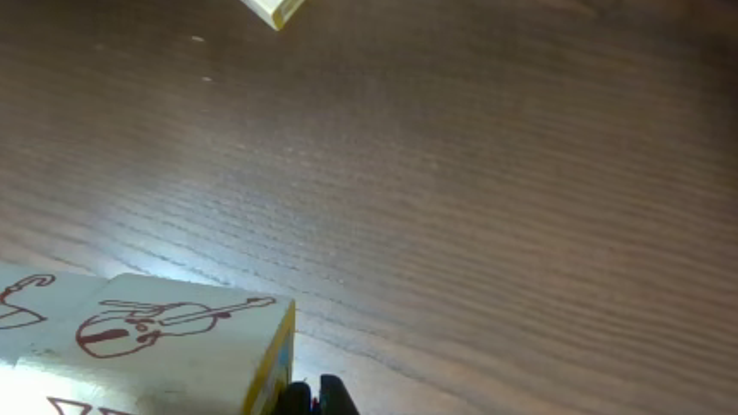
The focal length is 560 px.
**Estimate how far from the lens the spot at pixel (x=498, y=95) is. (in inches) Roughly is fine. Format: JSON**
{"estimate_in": 10}

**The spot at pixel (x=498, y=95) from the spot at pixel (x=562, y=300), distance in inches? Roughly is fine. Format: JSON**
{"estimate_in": 4}

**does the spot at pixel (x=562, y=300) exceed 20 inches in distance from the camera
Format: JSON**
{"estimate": false}

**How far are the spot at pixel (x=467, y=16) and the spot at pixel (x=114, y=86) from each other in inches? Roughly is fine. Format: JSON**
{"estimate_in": 6}

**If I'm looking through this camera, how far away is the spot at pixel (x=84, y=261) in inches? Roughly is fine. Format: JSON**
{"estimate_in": 10}

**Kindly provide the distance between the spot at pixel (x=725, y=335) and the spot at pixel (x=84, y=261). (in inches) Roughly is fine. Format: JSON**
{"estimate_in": 11}

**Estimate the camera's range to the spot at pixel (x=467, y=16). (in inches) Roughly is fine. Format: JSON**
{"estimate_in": 10}

